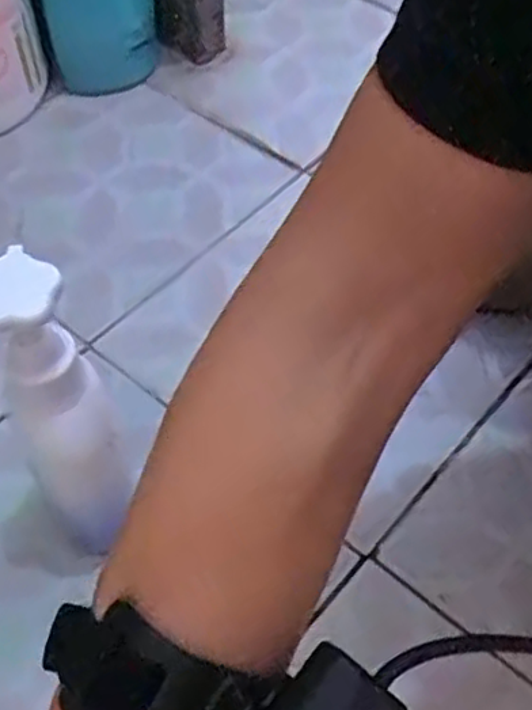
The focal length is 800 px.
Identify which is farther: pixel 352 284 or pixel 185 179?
pixel 185 179

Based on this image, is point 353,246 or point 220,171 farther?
point 220,171

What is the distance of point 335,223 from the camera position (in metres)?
0.242

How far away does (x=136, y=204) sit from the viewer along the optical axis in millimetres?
651

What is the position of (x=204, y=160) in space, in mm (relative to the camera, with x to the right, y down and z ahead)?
(-52, -163, 678)

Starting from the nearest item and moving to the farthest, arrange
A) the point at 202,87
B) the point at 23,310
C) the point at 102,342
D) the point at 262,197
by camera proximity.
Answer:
the point at 23,310 < the point at 102,342 < the point at 262,197 < the point at 202,87

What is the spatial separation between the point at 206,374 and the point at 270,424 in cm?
2.6

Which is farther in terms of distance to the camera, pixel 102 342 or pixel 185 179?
pixel 185 179

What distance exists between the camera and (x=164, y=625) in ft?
0.752

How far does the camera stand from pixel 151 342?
1.914 ft

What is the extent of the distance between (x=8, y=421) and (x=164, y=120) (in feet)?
1.031

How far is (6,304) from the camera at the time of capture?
33.1 centimetres

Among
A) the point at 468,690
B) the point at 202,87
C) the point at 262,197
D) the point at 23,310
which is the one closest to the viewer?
the point at 23,310

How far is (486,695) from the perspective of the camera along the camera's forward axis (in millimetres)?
440

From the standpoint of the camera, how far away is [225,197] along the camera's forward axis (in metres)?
0.657

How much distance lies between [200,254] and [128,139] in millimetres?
145

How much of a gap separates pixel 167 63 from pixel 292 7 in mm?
143

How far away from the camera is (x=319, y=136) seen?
0.694 m

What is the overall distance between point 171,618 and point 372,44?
0.660 meters

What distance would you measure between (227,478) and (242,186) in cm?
46.2

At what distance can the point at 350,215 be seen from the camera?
0.784ft

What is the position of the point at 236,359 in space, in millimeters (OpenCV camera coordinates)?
(-9, 1, 245)

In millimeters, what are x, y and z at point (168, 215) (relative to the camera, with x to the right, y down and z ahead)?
(-78, -112, 645)
